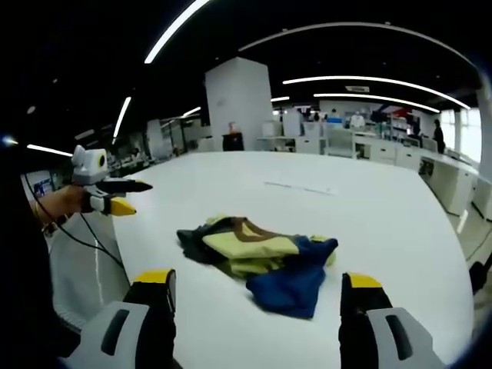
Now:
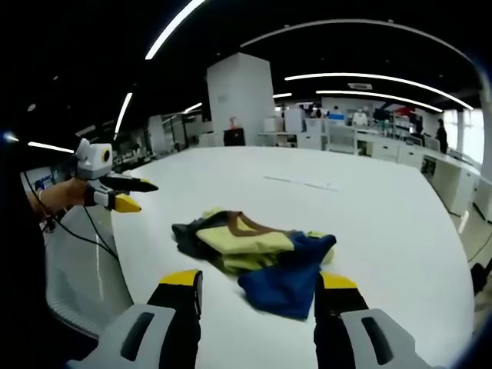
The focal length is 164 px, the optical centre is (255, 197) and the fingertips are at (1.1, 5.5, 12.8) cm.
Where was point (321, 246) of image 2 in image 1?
[324, 250]
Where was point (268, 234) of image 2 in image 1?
[273, 239]
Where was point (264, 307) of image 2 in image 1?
[272, 308]
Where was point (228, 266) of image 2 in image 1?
[236, 270]
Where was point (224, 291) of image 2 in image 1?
[231, 294]
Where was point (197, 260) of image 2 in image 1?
[204, 265]
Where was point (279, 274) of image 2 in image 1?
[285, 276]
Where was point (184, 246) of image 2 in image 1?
[190, 251]
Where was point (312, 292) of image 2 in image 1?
[316, 293]
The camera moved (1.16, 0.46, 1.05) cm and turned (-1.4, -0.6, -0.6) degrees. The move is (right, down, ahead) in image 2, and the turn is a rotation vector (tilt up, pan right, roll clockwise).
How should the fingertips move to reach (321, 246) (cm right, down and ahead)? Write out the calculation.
In image 1: (324, 250)
Lens distortion: small
Without the rotation = (324, 250) rotated by (1.4, 0.6, 0.6) degrees = (325, 247)
Parallax in x = 325 - 321 = 4 px, too small to triangulate
Depth by eye ~ 21.1 cm
Right of the camera ~ 9.5 cm
Down from the camera ~ 7.1 cm
Offset = (right, down, depth) - fingertips = (9.5, 7.1, 21.1) - (1.1, 5.5, 12.8) = (8.4, 1.6, 8.3) cm
If I closed now, would that point be between the fingertips? no
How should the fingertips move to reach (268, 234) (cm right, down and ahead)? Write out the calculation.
In image 1: (273, 239)
Lens distortion: small
Without the rotation = (273, 239) rotated by (1.4, 0.6, 0.6) degrees = (274, 235)
Parallax in x = 274 - 268 = 6 px, too small to triangulate
Depth by eye ~ 25.1 cm
Right of the camera ~ 2.1 cm
Down from the camera ~ 5.9 cm
Offset = (right, down, depth) - fingertips = (2.1, 5.9, 25.1) - (1.1, 5.5, 12.8) = (1.0, 0.4, 12.3) cm
If I closed now, would that point be between the fingertips? no
